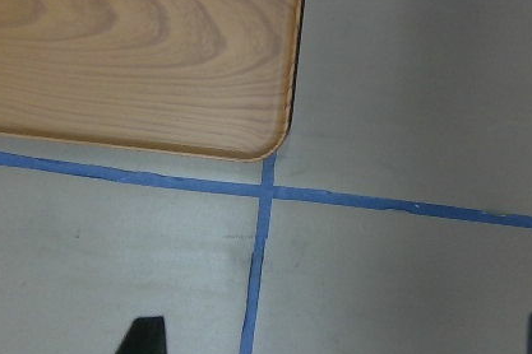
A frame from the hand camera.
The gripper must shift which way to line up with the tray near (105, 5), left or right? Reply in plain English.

To center on the tray, the arm must translate left.

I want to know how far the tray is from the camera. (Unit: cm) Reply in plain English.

The scene depth at the tray is 47.7 cm.

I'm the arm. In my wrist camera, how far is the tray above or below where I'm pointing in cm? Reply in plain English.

Aligning the fingers with the tray, as seen in the wrist camera, takes a vertical move of 11.3 cm up.

